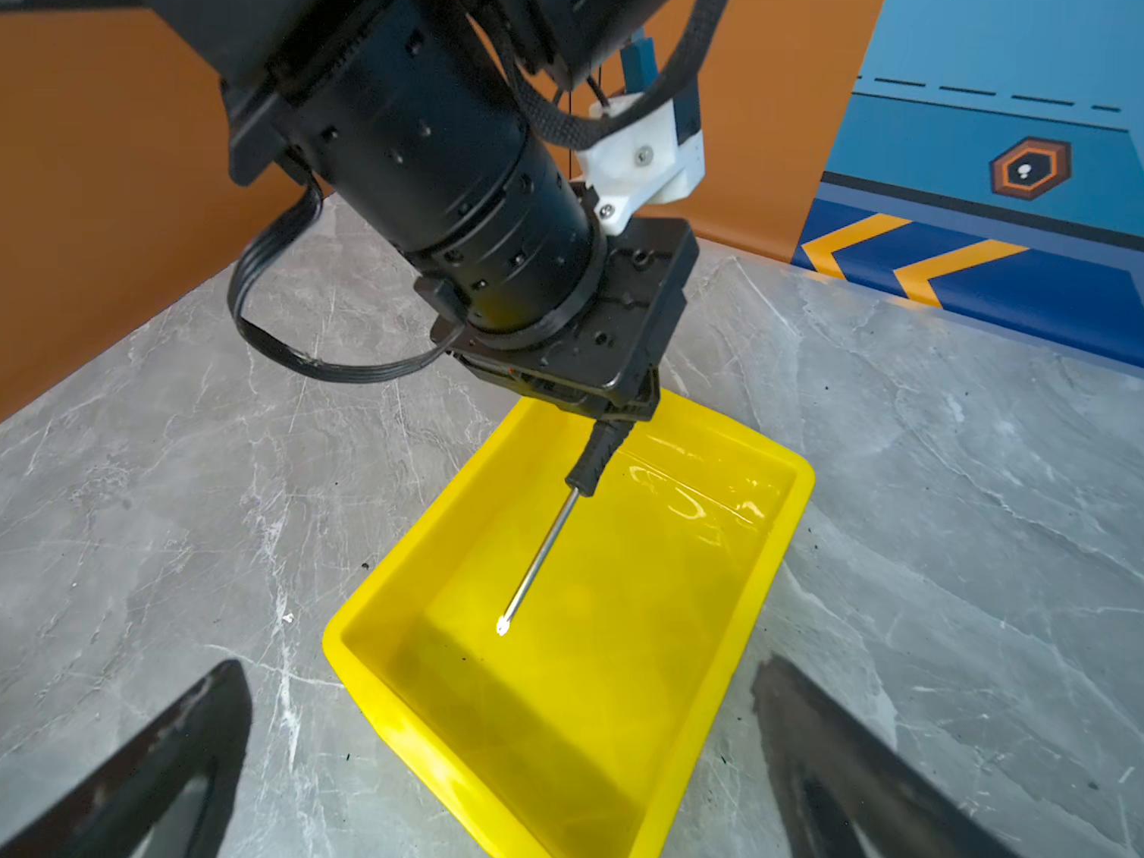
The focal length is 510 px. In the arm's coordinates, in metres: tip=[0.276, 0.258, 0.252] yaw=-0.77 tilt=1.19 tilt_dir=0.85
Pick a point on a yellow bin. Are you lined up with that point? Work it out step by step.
Yellow bin: at (551, 724)
Spot straight below the gripper: (554, 807)
Gap right in the image ≈ 0.001 m
Gap up in the image ≈ 0.036 m
Image right, in the arm's axes = (cos(yaw), sin(yaw)) = (cos(-0.77), sin(-0.77)) = (0.718, -0.696)
Image up, in the arm's axes = (-sin(yaw), cos(yaw)) = (0.696, 0.718)
Move = gap right · image right + gap up · image up = 0.001 · (0.718, -0.696) + 0.036 · (0.696, 0.718) = (0.026, 0.025) m
New position = tip + move = (0.276, 0.258) + (0.026, 0.025) = (0.302, 0.283) m
Length of the move = √(0.026² + 0.025²) = 0.036 m
Lined up (within 0.02 m)? 0.036 ≥ 0.02, so no
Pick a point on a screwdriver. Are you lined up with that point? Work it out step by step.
Screwdriver: at (587, 469)
Spot straight below the gripper: (554, 807)
Gap right in the image ≈ 0.031 m
Gap up in the image ≈ 0.113 m
Image right, in the arm's axes = (cos(yaw), sin(yaw)) = (cos(-0.77), sin(-0.77)) = (0.718, -0.696)
Image up, in the arm's axes = (-sin(yaw), cos(yaw)) = (0.696, 0.718)
Move = gap right · image right + gap up · image up = 0.031 · (0.718, -0.696) + 0.113 · (0.696, 0.718) = (0.101, 0.060) m
New position = tip + move = (0.276, 0.258) + (0.101, 0.060) = (0.377, 0.318) m
Length of the move = √(0.101² + 0.060²) = 0.117 m
Lined up (within 0.02 m)? 0.117 ≥ 0.02, so no
